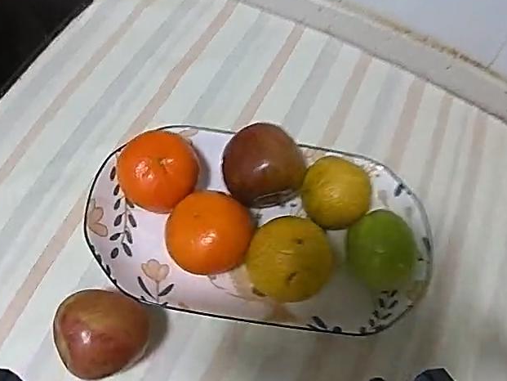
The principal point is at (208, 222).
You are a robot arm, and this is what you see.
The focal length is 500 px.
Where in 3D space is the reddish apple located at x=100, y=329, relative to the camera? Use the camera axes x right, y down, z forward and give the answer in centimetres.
(-7.2, 6.2, 30.5)
